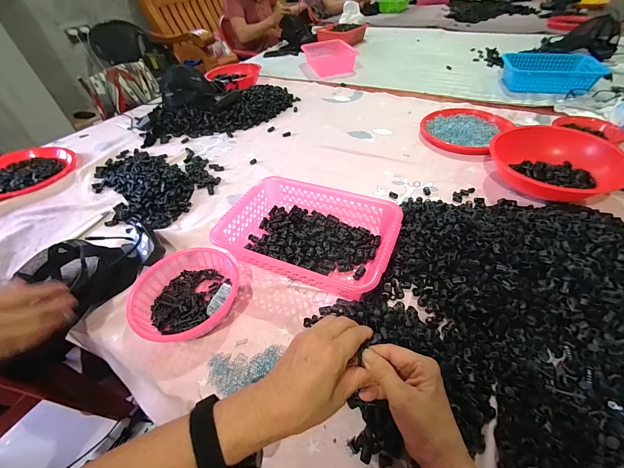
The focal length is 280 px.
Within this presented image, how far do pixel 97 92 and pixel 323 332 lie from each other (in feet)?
5.279

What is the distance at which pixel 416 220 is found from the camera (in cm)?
55.6

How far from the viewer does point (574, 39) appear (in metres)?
1.272

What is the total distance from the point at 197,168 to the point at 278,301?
50.5 cm

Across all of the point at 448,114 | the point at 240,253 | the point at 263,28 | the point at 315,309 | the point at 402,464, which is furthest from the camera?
the point at 263,28

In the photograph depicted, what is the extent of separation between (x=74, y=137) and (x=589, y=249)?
144.3cm

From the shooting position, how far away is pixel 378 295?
46.2 cm

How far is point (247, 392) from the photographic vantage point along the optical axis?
272mm

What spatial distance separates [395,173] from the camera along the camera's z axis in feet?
2.357

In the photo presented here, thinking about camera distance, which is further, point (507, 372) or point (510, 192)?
point (510, 192)

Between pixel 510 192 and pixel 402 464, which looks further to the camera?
pixel 510 192

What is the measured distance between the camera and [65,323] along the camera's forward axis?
1.392ft

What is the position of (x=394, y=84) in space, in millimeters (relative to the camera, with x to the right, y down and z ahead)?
(348, -630, 1179)

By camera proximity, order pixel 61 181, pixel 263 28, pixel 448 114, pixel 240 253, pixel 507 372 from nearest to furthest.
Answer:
pixel 507 372 → pixel 240 253 → pixel 61 181 → pixel 448 114 → pixel 263 28

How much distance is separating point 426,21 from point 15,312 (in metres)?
2.539

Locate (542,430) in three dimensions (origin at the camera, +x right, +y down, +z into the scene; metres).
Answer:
(0.268, 0.229, 0.325)

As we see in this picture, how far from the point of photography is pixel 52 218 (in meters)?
0.678

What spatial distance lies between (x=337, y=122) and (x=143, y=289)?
0.752 m

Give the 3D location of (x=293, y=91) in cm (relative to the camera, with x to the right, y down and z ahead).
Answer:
(-7.7, -59.4, 116.3)

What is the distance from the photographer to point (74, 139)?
3.216 ft

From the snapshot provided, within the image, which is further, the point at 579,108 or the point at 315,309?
the point at 579,108

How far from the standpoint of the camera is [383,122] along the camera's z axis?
0.925m

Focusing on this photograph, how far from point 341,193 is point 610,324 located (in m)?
0.438
